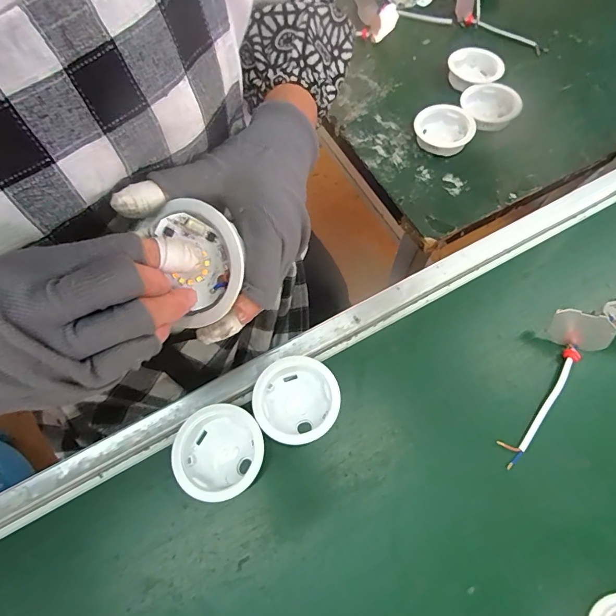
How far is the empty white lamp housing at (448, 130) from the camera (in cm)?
50.1
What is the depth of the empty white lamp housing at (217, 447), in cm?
32.7
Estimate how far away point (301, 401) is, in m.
0.331
